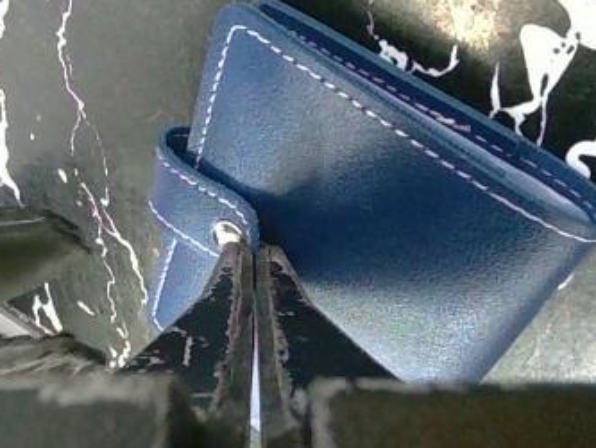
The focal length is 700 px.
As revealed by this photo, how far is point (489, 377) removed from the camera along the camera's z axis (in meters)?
0.156

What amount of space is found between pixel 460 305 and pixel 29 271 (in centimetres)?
7.8

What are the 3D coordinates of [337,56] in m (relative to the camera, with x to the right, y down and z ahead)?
(0.007, -0.030, 0.125)

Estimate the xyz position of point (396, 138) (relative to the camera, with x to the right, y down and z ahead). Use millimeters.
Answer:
(17, -15, 119)

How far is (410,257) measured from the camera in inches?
5.10

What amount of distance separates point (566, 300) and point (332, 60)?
0.209 feet

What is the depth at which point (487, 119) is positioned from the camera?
0.120 metres

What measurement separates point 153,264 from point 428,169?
0.364ft

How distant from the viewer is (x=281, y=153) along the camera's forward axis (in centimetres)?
13.5

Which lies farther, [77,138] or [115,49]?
[77,138]

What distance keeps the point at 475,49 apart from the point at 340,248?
0.147ft

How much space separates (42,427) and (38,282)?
0.336 ft

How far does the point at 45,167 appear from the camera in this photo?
0.695 feet

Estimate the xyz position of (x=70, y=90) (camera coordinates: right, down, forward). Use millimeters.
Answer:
(-62, -36, 187)

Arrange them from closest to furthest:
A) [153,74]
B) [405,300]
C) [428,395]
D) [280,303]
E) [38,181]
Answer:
1. [428,395]
2. [280,303]
3. [405,300]
4. [153,74]
5. [38,181]

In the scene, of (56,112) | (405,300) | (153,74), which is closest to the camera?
(405,300)

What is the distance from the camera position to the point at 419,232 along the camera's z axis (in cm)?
12.6

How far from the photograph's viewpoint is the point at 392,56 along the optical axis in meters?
0.129

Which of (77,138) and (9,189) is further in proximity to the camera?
(9,189)

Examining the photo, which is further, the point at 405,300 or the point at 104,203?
the point at 104,203

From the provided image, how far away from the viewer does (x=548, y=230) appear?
112mm

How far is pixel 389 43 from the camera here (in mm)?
128
